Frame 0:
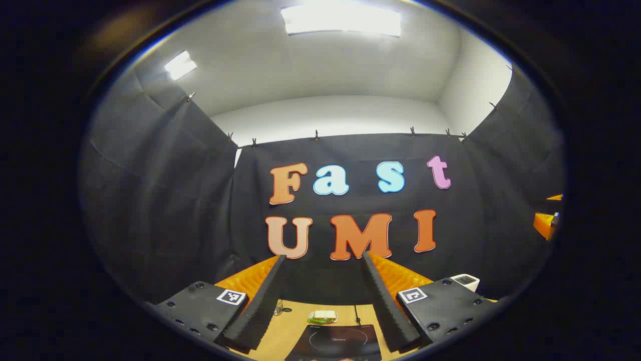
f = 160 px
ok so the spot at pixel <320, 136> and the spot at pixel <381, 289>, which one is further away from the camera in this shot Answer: the spot at pixel <320, 136>
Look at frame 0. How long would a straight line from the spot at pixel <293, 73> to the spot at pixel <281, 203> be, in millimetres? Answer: roughly 2488 millimeters
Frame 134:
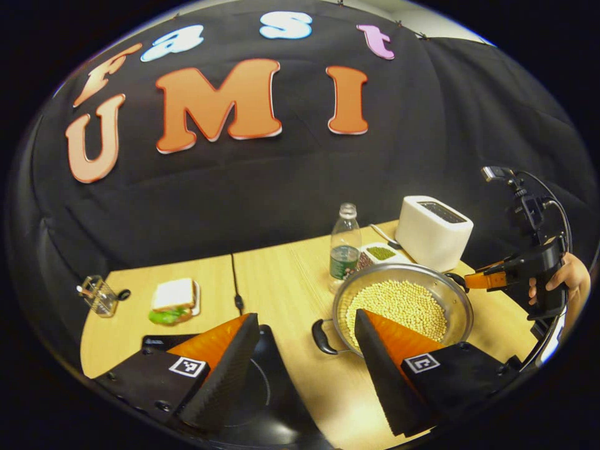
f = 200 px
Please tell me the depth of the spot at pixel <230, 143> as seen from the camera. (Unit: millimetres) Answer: roughly 450 millimeters
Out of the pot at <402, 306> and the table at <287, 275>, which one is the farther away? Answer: the table
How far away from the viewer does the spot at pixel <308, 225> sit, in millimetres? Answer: roughly 687 millimeters
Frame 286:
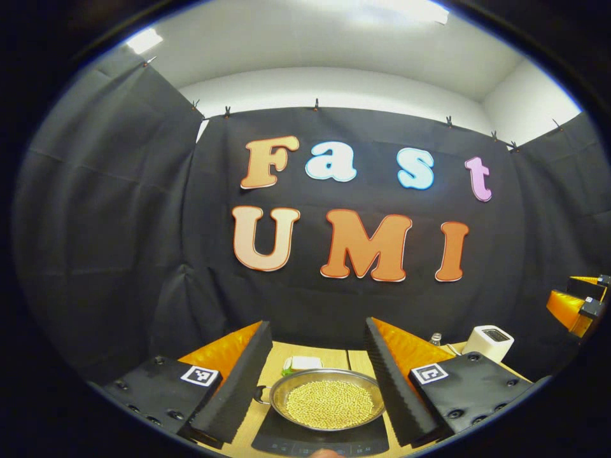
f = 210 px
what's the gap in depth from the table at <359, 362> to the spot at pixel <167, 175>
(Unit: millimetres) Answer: roughly 201 millimeters
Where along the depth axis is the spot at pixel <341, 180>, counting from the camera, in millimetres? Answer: roughly 786 millimeters
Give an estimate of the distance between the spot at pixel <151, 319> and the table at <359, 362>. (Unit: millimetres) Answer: roughly 856 millimeters
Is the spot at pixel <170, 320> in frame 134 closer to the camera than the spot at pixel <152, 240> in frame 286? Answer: yes
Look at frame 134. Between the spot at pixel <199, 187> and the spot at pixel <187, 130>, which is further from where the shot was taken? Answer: the spot at pixel <199, 187>
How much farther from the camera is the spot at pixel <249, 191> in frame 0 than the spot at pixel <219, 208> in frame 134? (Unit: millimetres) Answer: 493 millimeters
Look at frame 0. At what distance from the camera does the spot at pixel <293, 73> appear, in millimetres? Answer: roughly 2079 millimeters
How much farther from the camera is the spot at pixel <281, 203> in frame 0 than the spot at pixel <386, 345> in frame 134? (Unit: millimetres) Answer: 876 millimeters
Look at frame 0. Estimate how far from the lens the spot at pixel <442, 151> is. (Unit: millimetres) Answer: roughly 933 millimeters
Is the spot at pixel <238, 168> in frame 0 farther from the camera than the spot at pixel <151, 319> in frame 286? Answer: yes
